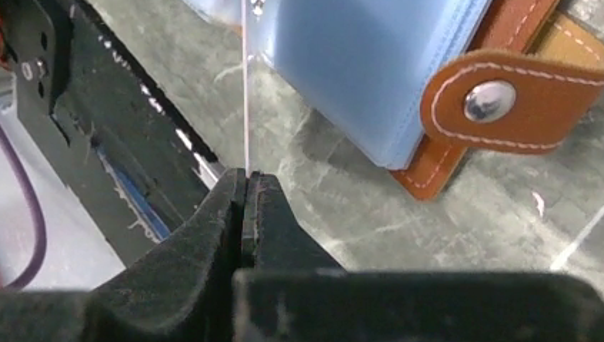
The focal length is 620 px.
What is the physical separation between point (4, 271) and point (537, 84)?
555 mm

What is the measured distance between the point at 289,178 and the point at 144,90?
8.9 centimetres

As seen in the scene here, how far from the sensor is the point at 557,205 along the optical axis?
0.149 meters

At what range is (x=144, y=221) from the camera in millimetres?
300

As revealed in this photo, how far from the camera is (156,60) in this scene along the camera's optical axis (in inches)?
9.97

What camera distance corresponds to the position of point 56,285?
0.455 meters

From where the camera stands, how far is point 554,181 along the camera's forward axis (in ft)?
0.483

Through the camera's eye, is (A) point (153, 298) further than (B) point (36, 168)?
No

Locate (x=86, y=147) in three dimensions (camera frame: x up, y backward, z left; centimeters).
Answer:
(1.2, -31.9, 11.3)

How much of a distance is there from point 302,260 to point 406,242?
100mm

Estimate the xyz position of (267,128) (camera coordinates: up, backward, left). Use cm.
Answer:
(1.5, -21.7, 1.2)

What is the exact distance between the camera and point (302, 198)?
21.6 cm

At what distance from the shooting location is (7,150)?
0.406 metres

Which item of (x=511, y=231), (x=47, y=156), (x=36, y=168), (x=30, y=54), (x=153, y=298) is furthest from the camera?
(x=36, y=168)

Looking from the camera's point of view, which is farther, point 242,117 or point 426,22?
point 242,117

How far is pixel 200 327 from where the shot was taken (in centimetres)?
6.2

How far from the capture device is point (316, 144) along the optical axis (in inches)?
7.94

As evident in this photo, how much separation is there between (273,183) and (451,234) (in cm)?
6.2

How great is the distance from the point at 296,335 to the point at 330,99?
14.1 centimetres

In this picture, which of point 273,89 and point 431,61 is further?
point 273,89

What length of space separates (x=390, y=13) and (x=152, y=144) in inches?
6.42

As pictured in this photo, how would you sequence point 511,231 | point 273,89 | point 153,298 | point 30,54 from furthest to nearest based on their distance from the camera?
point 30,54 → point 273,89 → point 511,231 → point 153,298

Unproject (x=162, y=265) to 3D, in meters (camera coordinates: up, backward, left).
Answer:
(-0.014, -0.091, 0.021)
